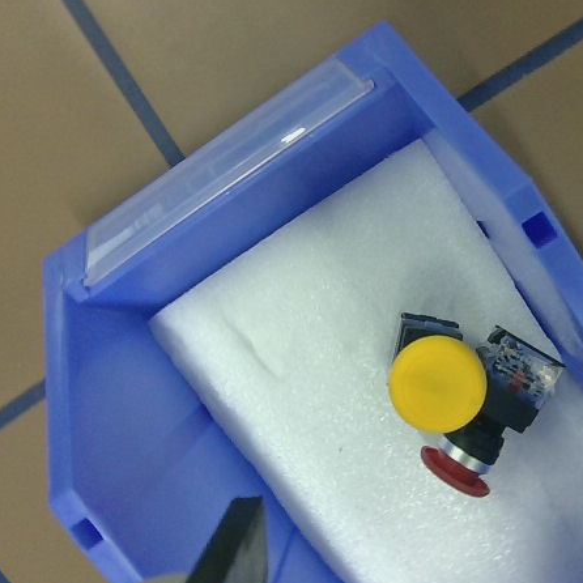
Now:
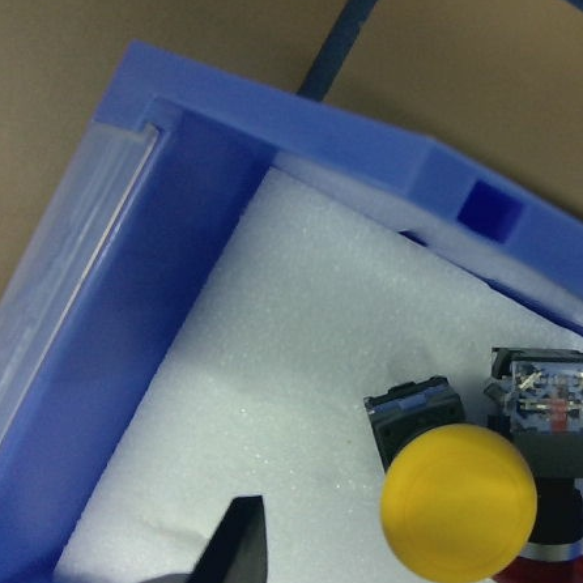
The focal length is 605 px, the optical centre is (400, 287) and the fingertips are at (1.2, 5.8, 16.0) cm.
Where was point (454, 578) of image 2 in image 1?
[413, 419]
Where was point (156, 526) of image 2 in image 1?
[230, 322]
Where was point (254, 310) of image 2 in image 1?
[361, 221]
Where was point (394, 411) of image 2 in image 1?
[419, 324]
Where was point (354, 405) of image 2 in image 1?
[390, 314]
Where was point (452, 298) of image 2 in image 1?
[487, 280]
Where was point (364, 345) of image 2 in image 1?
[416, 279]
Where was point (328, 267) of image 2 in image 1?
[421, 219]
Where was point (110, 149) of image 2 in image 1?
[338, 80]
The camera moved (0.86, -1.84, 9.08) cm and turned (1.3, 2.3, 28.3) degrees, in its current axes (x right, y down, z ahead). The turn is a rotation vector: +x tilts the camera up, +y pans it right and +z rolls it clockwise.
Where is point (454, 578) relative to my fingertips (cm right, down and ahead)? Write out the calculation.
Same point in image 1: (413, 419)
Lens distortion: small
Corrected for the turn = (413, 419) rotated by (-1.3, -2.3, -28.3) degrees = (454, 416)
Parallax in y = 416 − 578 = -162 px
Pixels from centre = 416 − 287 = 129 px
Depth = (focal length × move down − pixels from centre × move ahead) ÷ parallax = (605 × (-1.84) − 129 × 9.08) ÷ (-162) = (-1113.2 − 1171.32) ÷ (-162) = -2284.52 ÷ (-162) = 14.1 cm
Right of the camera = (x − centre x) × depth ÷ focal length = (454 − 400) × 14.1 ÷ 605 = 1.3 cm
Down from the camera = (y − centre y) × depth ÷ focal length = (578 − 287) × 14.1 ÷ 605 = 6.8 cm
Offset = (right, down, depth) − fingertips = (1.3, 6.8, 14.1) − (1.2, 5.8, 16.0) = (0.1, 1.0, -1.9) cm
Between the fingers? yes
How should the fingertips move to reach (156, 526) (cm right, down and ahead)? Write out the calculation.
Same point in image 1: (230, 322)
Lens distortion: small
Corrected for the turn = (230, 322) rotated by (-1.3, -2.3, -28.3) degrees = (245, 419)
Parallax in y = 419 − 526 = -107 px
Pixels from centre = 419 − 287 = 132 px
Depth = (focal length × move down − pixels from centre × move ahead) ÷ parallax = (605 × (-1.84) − 132 × 9.08) ÷ (-107) = (-1113.2 − 1198.56) ÷ (-107) = -2311.76 ÷ (-107) = 21.6 cm
Right of the camera = (x − centre x) × depth ÷ focal length = (156 − 400) × 21.6 ÷ 605 = -8.7 cm
Down from the camera = (y − centre y) × depth ÷ focal length = (526 − 287) × 21.6 ÷ 605 = 8.5 cm
Offset = (right, down, depth) − fingertips = (-8.7, 8.5, 21.6) − (1.2, 5.8, 16.0) = (-9.9, 2.7, 5.6) cm
Between the fingers? no
